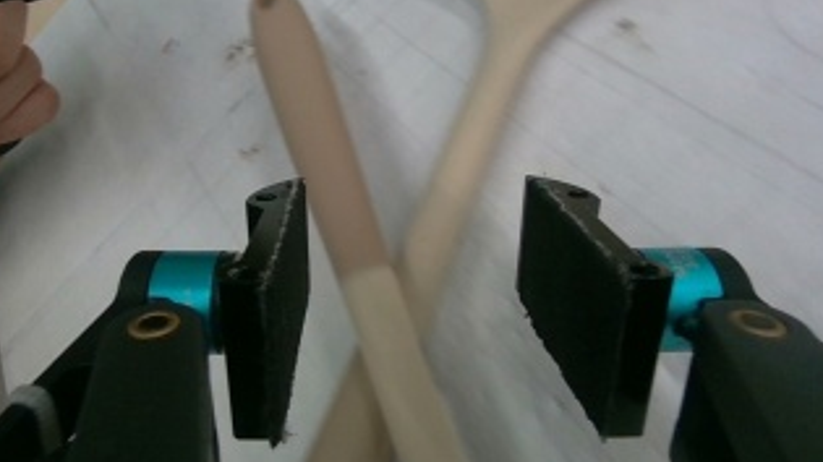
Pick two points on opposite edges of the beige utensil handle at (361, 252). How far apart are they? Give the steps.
Physical span ≈ 1.4 cm
Opposite edges: (332, 263), (381, 245)
Apparent span = √((381 - 332)² + (263 - 245)²) = 52 px
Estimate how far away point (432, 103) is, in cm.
18.9
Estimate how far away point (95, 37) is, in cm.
32.3
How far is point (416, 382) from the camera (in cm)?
13.3
